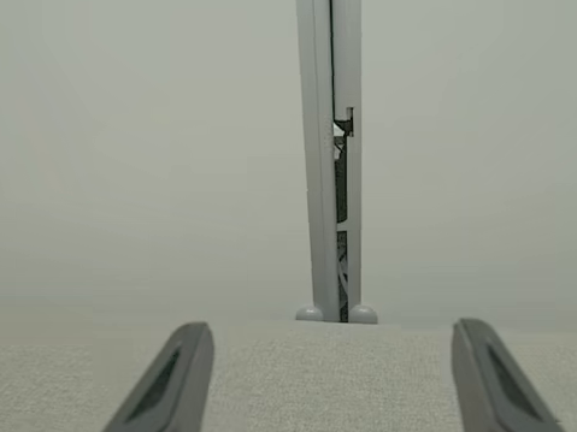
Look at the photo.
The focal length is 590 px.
What's farther from the viewpoint: the spot at (301, 224) or the spot at (413, 353)?
=> the spot at (301, 224)
I want to know how far the spot at (470, 157) is from the camera.
=> 70.3 cm
The spot at (266, 197) closer than 40 cm to the lens? (Y/N)
=> N
Of the spot at (518, 108) and the spot at (22, 280), is the latter farther from the camera? (Y/N)
=> Y
How far off is the spot at (22, 280) from the spot at (7, 288)?
=> 2.8 cm
